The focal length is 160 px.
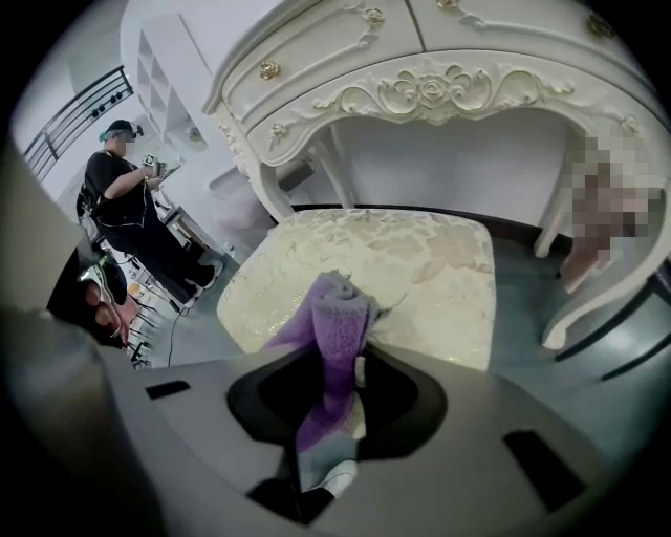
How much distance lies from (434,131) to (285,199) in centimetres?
57.0

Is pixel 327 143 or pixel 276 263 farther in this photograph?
pixel 327 143

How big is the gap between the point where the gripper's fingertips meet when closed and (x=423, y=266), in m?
0.100

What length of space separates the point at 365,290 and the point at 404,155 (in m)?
0.641

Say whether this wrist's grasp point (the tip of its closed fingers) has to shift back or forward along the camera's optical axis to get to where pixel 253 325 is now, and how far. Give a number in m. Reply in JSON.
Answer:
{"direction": "forward", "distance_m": 0.055}

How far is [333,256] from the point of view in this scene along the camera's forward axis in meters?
0.177

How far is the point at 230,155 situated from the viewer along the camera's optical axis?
736mm

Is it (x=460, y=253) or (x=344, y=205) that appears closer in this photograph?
(x=460, y=253)

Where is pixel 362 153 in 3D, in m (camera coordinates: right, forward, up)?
(0.101, 0.603, 0.484)

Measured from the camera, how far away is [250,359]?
0.231 ft

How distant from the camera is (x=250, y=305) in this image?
7.02 inches

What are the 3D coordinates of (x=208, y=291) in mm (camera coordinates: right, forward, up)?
(-1109, 1109, -222)

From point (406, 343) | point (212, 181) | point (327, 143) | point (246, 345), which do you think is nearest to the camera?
point (406, 343)

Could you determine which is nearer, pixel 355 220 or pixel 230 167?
pixel 355 220

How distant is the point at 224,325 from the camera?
0.185 m

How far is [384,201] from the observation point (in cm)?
75.3

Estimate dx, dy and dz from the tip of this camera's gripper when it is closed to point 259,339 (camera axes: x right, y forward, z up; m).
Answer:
(-0.078, 0.044, -0.027)

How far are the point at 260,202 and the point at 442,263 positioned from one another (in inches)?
23.52

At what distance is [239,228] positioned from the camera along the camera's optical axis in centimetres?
54.6

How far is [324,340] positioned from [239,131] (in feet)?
1.597

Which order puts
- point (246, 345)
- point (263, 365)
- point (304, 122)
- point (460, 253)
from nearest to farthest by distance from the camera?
1. point (263, 365)
2. point (460, 253)
3. point (246, 345)
4. point (304, 122)

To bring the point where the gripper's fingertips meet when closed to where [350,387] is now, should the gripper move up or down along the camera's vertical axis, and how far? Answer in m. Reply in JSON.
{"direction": "down", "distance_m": 0.030}

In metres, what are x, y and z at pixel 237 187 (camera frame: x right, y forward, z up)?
(-0.624, 0.818, 0.478)

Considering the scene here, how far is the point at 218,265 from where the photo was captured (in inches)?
50.15

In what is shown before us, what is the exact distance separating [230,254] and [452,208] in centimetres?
124.3

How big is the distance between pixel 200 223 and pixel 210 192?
7.46 inches

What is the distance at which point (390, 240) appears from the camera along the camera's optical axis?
0.164 m
